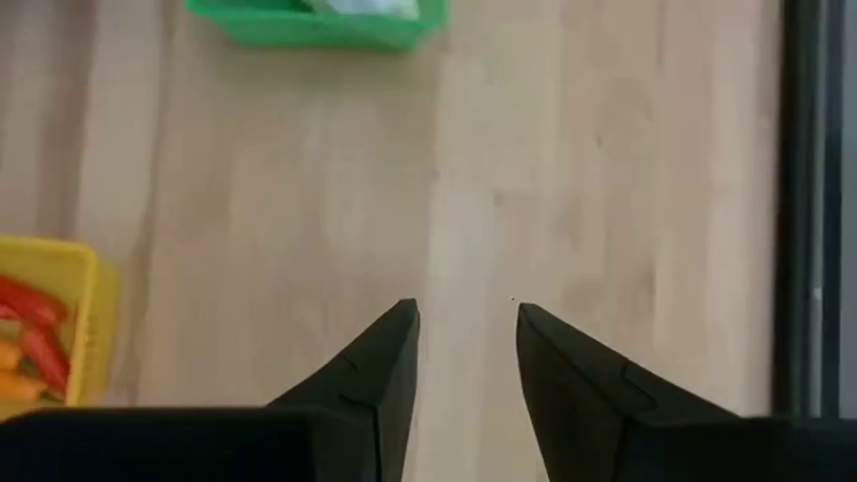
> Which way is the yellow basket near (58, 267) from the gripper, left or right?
left
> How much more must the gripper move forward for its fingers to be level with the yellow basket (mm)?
152
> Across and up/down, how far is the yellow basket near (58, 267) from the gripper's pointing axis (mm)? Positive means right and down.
[-246, 54]
